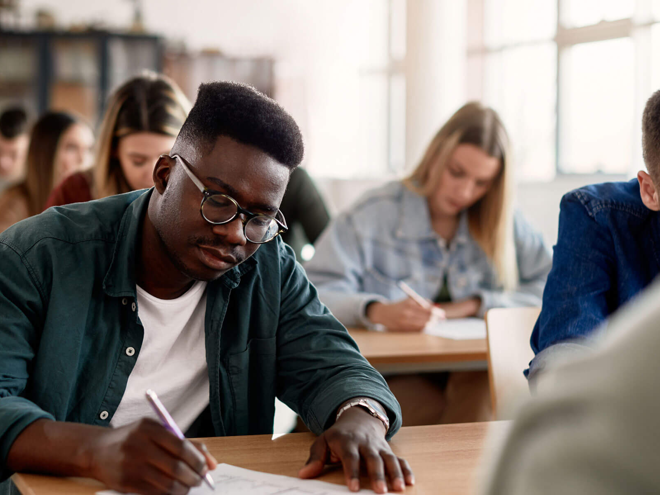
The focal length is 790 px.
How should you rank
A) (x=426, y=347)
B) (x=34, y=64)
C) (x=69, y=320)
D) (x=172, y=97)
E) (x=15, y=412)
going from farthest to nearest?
(x=34, y=64), (x=172, y=97), (x=426, y=347), (x=69, y=320), (x=15, y=412)

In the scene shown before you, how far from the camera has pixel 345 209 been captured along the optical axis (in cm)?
275

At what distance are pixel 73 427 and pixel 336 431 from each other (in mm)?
353

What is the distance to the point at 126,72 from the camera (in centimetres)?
786

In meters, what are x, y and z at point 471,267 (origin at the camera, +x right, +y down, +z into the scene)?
(0.46, 0.06, 2.63)

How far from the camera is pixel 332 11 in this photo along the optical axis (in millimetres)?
8095

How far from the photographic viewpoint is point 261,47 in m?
8.12

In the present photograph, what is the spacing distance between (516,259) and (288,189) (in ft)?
3.08

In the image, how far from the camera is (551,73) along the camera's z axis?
5570mm

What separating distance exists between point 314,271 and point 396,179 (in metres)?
0.50

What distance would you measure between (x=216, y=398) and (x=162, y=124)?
1.23 meters

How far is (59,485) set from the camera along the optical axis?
3.02 feet

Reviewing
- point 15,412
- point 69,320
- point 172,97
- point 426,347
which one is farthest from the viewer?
point 172,97

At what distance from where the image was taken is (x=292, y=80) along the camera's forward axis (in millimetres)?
7970

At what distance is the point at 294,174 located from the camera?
3155mm

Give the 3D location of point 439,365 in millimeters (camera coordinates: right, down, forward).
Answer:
(274, 297, 2008)

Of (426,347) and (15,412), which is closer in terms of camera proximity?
(15,412)

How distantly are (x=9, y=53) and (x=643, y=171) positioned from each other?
7401 millimetres

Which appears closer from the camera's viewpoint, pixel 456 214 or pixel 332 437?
pixel 332 437

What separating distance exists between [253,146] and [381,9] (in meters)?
6.97

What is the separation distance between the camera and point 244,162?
117 centimetres

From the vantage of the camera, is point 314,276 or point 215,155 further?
point 314,276

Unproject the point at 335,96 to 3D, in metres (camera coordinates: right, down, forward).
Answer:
(0.05, -1.53, 8.00)
